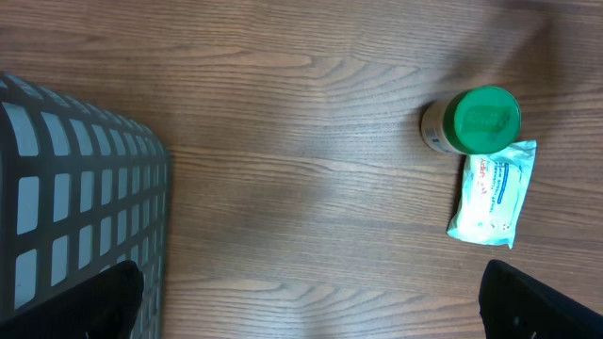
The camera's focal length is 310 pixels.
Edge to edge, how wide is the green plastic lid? 7.0 cm
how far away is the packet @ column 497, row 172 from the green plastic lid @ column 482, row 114 9.9 cm
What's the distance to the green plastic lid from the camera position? 29.3 cm
